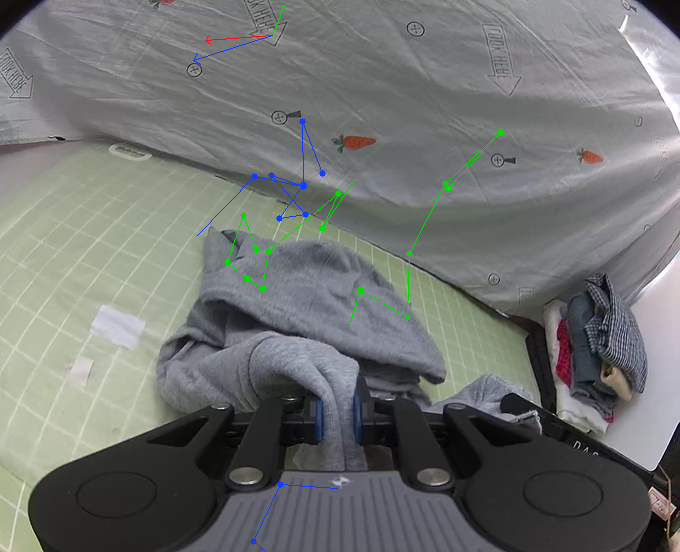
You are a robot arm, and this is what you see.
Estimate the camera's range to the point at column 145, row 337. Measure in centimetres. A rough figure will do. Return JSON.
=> {"result_cm": 28}
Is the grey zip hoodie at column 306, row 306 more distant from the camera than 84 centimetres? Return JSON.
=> {"result": false}
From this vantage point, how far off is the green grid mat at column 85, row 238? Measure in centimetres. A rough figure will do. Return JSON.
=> {"result_cm": 30}
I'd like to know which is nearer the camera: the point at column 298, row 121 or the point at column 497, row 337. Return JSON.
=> {"result": "point at column 298, row 121"}
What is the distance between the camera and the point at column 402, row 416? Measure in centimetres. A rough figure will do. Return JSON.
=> {"result_cm": 9}
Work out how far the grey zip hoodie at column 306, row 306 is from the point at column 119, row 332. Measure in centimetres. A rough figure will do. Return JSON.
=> {"result_cm": 21}
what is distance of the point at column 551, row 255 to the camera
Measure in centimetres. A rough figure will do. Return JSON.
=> {"result_cm": 62}
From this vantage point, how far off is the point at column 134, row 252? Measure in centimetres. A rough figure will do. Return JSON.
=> {"result_cm": 34}
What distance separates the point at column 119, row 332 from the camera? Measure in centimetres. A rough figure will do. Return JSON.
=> {"result_cm": 26}
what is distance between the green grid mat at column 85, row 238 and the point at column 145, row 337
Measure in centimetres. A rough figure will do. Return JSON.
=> {"result_cm": 18}
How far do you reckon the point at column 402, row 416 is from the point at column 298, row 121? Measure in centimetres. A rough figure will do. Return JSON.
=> {"result_cm": 54}
